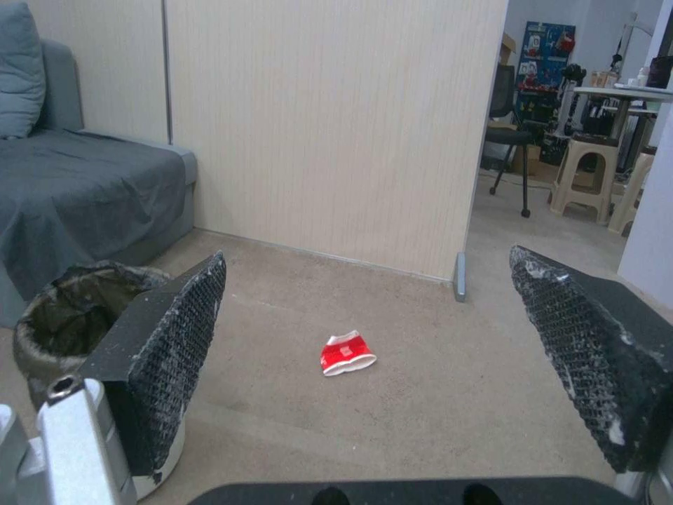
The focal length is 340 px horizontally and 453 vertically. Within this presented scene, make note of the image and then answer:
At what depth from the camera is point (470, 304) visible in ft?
4.32

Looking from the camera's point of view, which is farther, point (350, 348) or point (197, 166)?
point (197, 166)

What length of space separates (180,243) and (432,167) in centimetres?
106.9

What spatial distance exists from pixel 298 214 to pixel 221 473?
954 millimetres

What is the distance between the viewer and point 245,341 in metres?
0.99

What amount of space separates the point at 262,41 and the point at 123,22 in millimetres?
615

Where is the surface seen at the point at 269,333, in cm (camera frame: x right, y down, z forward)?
(-21.0, 17.9, 103.3)

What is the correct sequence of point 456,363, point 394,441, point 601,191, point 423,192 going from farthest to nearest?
point 601,191 → point 423,192 → point 456,363 → point 394,441

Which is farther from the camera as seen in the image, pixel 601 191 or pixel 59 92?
pixel 601 191

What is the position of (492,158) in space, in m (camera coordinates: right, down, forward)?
(1.564, -0.735, 3.482)

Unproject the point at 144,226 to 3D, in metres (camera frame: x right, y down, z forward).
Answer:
(-0.683, -0.075, 1.191)

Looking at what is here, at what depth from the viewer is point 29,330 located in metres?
0.53

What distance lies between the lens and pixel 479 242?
1.86 m

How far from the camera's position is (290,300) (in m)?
1.19

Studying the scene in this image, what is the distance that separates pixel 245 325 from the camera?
105.0 centimetres

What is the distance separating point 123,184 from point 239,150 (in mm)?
494

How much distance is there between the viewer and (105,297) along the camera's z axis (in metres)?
0.67

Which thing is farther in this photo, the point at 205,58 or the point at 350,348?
the point at 205,58

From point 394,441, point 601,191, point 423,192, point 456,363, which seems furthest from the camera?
point 601,191

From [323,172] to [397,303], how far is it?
20.13 inches

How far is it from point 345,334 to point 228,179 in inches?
33.84

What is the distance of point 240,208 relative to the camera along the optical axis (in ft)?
5.08

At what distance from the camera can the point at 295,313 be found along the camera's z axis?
1137mm
